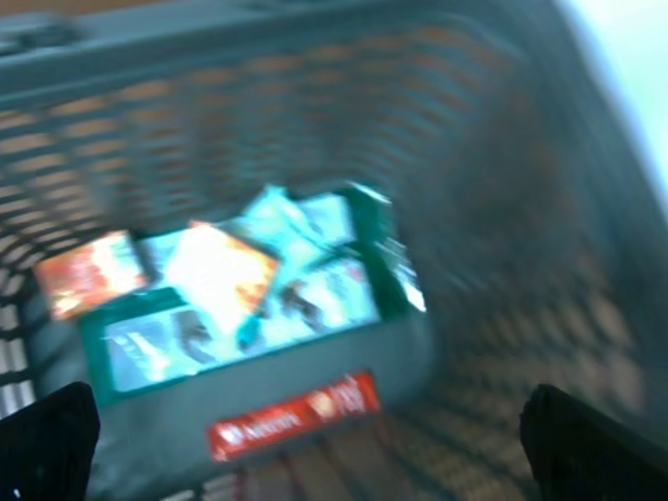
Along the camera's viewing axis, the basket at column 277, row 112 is 30.7 cm out.
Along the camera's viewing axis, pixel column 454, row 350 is 41.7 cm out.
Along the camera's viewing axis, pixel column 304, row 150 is 37.8 cm out.
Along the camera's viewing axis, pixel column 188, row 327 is 40.0 cm out.
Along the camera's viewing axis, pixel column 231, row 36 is 23.1 cm out.
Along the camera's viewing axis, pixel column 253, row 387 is 41.0 cm out.
